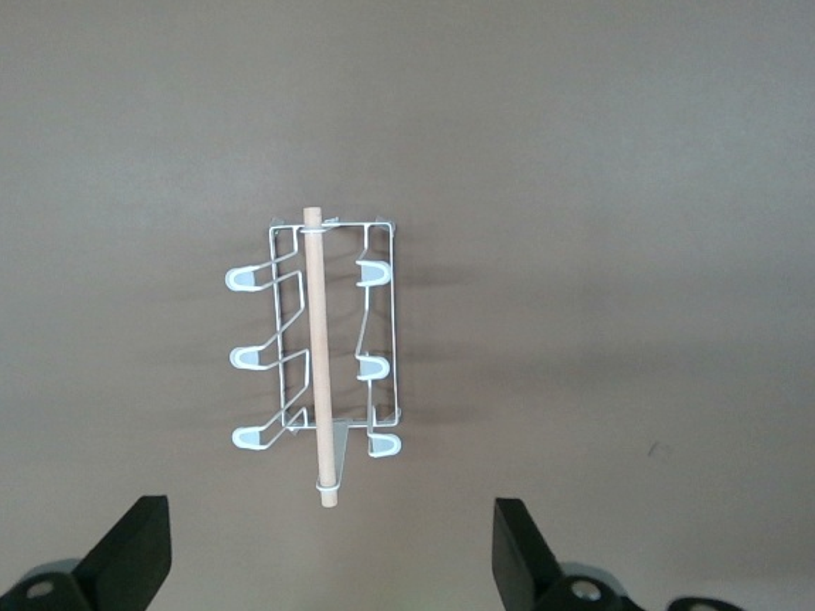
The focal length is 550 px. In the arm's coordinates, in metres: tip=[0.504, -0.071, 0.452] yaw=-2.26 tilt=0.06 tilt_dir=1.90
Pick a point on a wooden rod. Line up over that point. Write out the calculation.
Wooden rod: at (312, 211)
Where the gripper would land: (370, 322)
Gap right in the image ≈ -0.037 m
Gap up in the image ≈ 0.111 m
Image right, in the arm's axes = (cos(yaw), sin(yaw)) = (cos(-2.26), sin(-2.26)) = (-0.636, -0.772)
Image up, in the arm's axes = (-sin(yaw), cos(yaw)) = (0.772, -0.636)
Move = gap right × image right + gap up × image up = -0.037 × (-0.636, -0.772) + 0.111 × (0.772, -0.636) = (0.109, -0.042) m
Target = tip + move = (0.504, -0.071) + (0.109, -0.042) = (0.613, -0.113) m
Distance to move = √(0.109² + (-0.042)²) = 0.117 m
Already lined up (within 0.02 m)? 0.117 ≥ 0.02, so no
